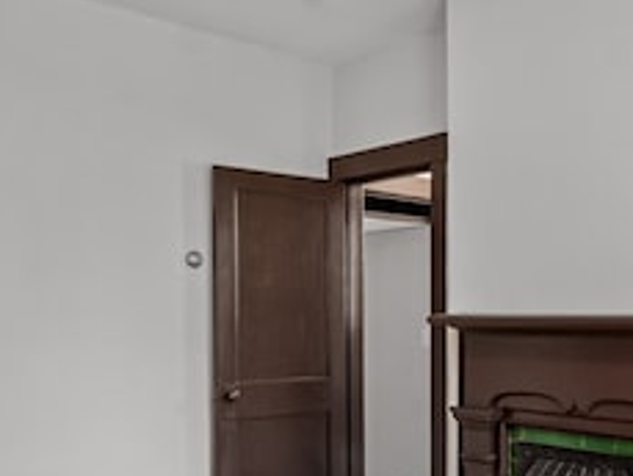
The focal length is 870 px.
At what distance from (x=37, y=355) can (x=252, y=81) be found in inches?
75.2

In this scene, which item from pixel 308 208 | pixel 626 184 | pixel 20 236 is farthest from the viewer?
pixel 308 208

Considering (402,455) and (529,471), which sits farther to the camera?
(402,455)

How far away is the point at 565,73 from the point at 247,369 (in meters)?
2.49

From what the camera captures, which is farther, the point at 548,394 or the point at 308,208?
the point at 308,208

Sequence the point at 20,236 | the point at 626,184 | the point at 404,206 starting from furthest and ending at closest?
the point at 404,206 → the point at 20,236 → the point at 626,184

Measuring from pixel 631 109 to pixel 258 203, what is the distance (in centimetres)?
244

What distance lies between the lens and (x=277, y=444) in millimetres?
5068

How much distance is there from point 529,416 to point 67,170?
256 cm

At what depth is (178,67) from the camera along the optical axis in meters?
4.98

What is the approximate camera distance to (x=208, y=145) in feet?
16.6

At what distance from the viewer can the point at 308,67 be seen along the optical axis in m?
5.46

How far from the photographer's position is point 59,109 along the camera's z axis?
4622 millimetres

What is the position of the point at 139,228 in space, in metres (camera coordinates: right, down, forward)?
(-0.87, -0.04, 4.81)

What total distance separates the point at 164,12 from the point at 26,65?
73cm

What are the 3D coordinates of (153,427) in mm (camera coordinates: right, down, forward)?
(-818, 1001, 4759)

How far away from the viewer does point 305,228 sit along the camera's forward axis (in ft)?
17.3

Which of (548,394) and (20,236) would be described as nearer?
(548,394)

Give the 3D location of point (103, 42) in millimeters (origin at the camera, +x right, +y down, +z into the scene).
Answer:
(-1014, -961, 4767)

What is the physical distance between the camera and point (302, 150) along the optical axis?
542 centimetres

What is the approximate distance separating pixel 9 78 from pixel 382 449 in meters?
3.99

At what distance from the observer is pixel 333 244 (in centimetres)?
536

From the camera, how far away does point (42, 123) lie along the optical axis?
457cm
